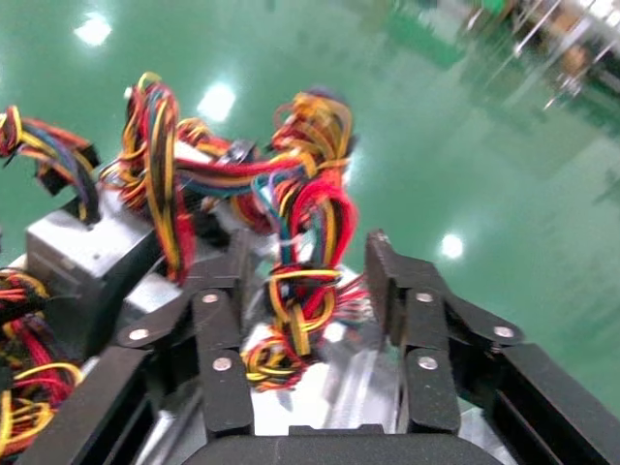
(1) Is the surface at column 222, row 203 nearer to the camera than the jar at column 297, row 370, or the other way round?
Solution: Jar not visible.
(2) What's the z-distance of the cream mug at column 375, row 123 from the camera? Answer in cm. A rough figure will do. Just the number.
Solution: No cream mug in this image.
